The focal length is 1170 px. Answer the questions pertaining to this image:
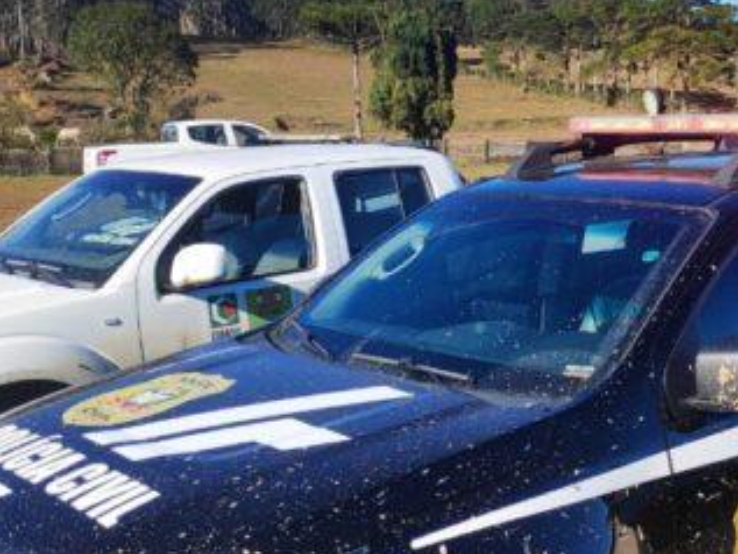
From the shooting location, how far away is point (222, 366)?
356 cm

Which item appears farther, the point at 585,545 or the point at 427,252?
the point at 427,252

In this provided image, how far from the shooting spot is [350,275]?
4076 mm

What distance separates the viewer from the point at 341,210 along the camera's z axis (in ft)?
21.3

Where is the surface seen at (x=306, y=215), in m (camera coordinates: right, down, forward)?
(-0.32, -0.33, 6.42)

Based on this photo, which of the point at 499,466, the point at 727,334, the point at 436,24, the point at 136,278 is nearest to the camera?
the point at 499,466

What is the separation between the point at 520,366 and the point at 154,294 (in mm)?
3071

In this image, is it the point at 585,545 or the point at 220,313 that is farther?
the point at 220,313

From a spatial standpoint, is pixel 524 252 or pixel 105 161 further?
pixel 105 161

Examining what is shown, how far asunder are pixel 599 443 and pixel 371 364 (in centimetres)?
85

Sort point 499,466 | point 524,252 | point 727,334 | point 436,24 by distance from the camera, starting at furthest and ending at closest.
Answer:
point 436,24, point 524,252, point 727,334, point 499,466

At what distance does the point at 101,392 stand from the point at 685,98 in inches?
2880

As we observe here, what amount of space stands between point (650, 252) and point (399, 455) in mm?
1046

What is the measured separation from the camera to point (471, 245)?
12.7ft

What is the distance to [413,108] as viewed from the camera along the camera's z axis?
208 feet

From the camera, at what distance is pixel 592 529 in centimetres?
264

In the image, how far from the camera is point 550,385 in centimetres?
291

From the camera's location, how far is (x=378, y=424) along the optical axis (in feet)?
9.27

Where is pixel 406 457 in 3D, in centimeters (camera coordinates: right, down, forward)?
(8, 40, 261)

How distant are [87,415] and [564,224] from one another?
150 cm

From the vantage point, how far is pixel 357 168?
665 cm

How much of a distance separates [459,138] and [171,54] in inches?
968

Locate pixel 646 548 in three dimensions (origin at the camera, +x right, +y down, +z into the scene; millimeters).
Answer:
(658, 649, 2722)
